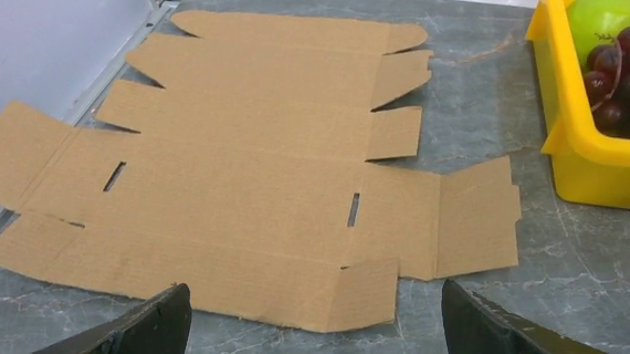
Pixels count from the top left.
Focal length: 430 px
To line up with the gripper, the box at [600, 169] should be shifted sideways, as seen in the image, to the left.
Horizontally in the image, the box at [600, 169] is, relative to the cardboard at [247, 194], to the right.
